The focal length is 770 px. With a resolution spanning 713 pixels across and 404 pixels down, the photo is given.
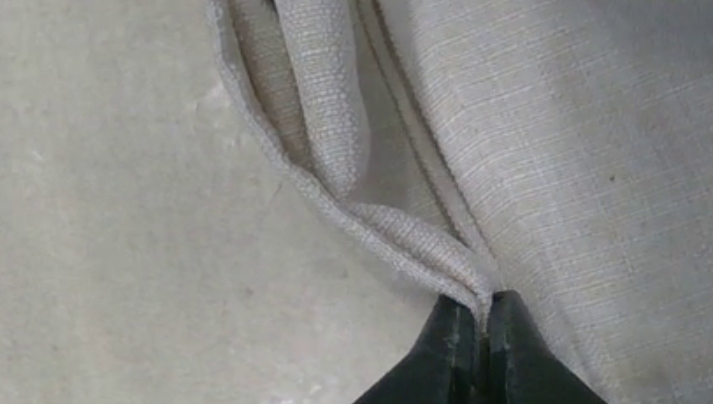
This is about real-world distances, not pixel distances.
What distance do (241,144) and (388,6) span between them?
0.158 ft

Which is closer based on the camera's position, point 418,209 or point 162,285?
point 418,209

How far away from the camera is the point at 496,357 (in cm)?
10.5

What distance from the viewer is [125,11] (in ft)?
0.645

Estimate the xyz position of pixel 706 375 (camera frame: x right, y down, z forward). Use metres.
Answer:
(0.072, 0.036, 0.148)

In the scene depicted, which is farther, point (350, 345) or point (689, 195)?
point (350, 345)

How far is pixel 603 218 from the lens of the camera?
0.504 ft

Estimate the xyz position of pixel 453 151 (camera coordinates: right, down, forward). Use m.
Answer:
(0.021, -0.011, 0.165)

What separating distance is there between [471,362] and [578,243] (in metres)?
0.058

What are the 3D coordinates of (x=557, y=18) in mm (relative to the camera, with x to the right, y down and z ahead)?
(43, -39, 159)

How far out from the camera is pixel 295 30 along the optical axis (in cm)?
16.0

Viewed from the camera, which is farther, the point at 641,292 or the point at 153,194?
the point at 153,194

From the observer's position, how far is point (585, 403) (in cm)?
8.6

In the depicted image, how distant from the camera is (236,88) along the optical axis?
167mm

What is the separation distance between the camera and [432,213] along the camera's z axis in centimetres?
16.9

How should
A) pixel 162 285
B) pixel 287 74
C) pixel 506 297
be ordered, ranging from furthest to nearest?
pixel 162 285 > pixel 287 74 > pixel 506 297

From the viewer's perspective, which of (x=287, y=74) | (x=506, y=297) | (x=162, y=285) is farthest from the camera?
(x=162, y=285)

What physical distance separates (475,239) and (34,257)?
110 millimetres

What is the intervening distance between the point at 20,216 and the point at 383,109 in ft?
0.316

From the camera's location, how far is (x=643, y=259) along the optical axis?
151mm

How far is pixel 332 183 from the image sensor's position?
161 millimetres

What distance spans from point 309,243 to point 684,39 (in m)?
0.095
